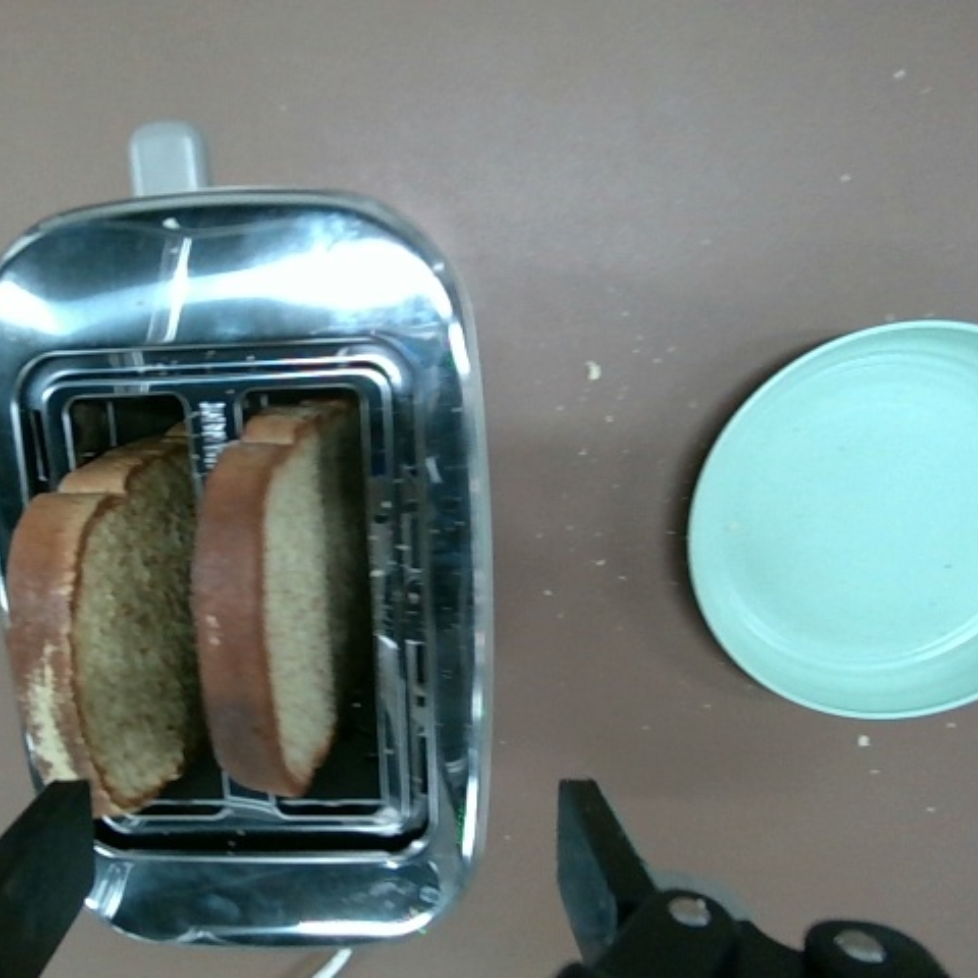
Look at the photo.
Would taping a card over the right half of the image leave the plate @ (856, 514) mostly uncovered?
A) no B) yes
A)
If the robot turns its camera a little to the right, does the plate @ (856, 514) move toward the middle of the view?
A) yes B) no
A)
